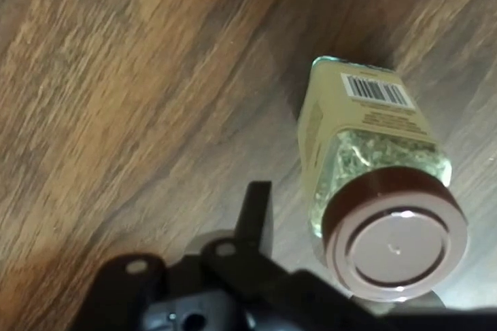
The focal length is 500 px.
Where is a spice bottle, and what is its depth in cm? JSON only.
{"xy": [385, 216], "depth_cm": 14.3}
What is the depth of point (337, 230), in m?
0.15
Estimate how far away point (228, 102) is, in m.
0.24
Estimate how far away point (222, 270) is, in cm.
10.7
